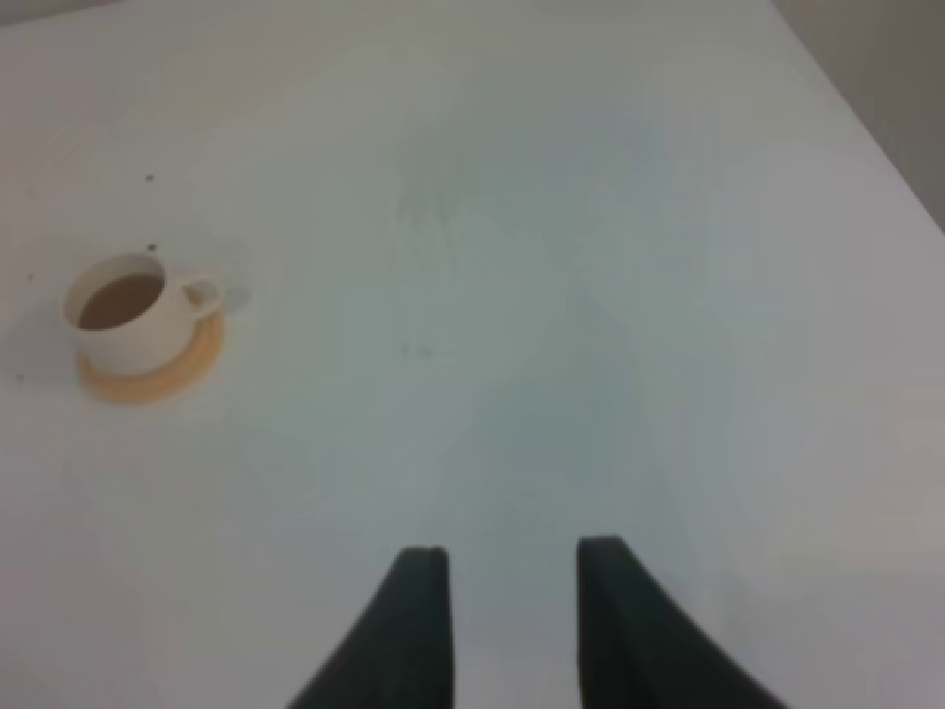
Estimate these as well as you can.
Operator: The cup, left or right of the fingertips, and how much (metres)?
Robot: left 0.157 m
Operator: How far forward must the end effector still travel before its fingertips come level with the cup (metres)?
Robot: 0.325 m
